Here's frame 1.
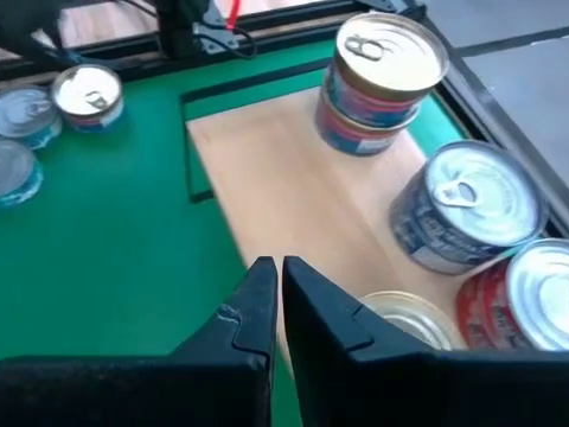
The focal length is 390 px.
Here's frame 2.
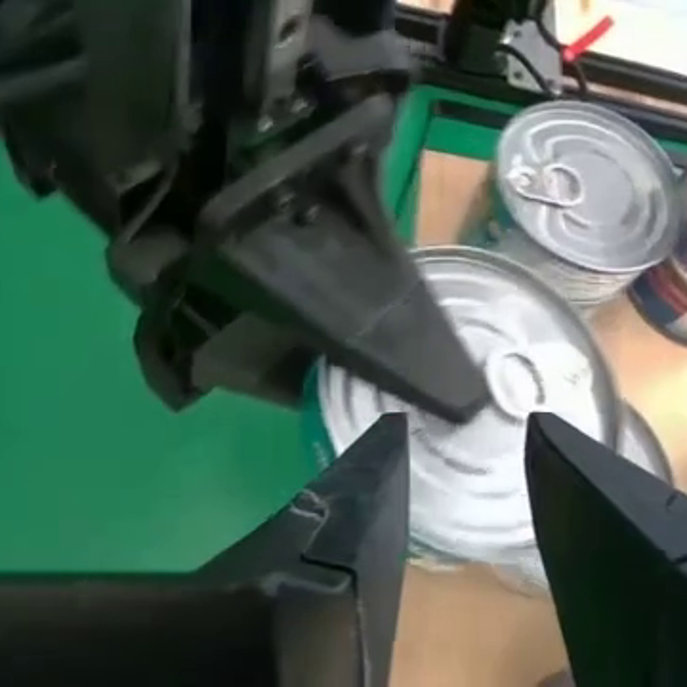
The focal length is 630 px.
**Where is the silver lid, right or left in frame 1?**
right

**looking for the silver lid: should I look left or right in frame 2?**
right

